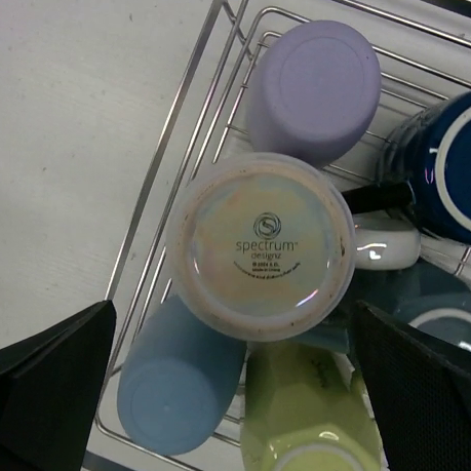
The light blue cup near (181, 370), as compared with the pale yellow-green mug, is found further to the left in the image.
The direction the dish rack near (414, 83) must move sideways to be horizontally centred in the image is left.
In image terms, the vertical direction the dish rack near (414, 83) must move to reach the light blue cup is down.
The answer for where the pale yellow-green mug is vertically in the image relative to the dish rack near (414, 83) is down.
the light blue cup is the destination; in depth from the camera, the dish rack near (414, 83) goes closer
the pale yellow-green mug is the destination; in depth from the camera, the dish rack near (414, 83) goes closer
